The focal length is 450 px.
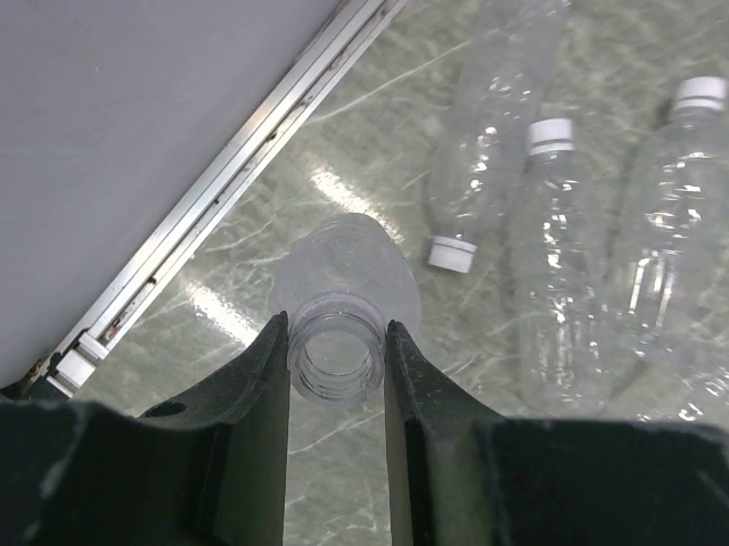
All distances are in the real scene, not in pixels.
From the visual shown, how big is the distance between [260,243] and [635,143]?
0.32 m

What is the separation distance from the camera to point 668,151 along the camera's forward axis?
0.34 m

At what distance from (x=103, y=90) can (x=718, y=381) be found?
0.50 metres

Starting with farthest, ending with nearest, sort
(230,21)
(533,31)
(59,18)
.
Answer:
(533,31) > (230,21) > (59,18)

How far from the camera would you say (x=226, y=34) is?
0.26 metres

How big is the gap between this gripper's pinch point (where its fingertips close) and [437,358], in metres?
0.23

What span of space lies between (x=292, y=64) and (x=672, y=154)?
301 mm

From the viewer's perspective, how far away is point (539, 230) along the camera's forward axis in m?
0.35

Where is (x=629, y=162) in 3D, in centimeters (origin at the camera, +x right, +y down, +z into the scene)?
(22.0, -9.4, 36.5)

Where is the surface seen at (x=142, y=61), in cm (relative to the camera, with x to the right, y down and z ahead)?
(-10.7, -10.4, 21.4)

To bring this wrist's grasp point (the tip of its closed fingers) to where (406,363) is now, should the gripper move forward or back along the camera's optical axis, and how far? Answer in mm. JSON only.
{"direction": "back", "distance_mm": 40}

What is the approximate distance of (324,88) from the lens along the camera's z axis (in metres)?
0.35

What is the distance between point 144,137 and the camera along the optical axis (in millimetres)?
263

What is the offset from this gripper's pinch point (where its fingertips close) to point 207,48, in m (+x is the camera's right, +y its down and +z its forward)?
(-0.082, -0.147, 0.102)

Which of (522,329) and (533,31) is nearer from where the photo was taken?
(533,31)

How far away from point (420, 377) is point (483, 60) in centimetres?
30.0

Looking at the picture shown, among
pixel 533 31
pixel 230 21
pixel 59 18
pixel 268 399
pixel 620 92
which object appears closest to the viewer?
pixel 268 399

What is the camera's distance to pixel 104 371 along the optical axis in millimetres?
351

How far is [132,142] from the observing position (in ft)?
0.85

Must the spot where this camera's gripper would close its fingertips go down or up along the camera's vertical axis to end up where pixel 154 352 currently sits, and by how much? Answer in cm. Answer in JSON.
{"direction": "down", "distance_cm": 4.3}

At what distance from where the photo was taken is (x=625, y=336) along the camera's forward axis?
37.1 centimetres

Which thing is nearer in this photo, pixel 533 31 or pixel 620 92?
pixel 533 31

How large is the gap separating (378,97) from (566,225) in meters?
0.17

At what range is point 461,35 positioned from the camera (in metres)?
0.35

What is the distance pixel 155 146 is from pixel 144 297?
0.14m

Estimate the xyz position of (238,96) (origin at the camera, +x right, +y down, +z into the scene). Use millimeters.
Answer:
(-92, -133, 328)

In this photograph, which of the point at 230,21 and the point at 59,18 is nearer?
the point at 59,18
